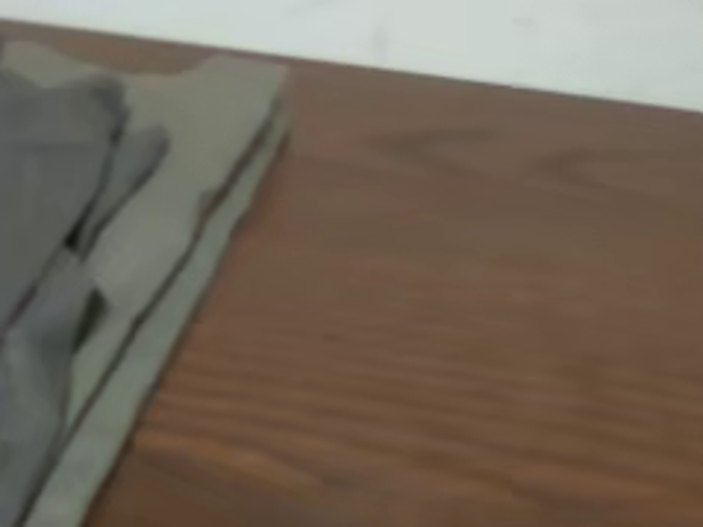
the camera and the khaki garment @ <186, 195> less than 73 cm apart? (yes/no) Yes.
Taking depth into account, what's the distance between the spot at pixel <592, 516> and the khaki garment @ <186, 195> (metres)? The distance is about 0.224 m.
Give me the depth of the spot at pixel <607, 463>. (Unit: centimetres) Roughly 33.8 cm from the viewpoint.
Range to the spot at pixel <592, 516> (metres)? Depth: 0.318 m.
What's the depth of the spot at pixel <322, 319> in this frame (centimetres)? 40.1 cm, roughly.
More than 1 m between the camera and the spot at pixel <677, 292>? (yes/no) No.
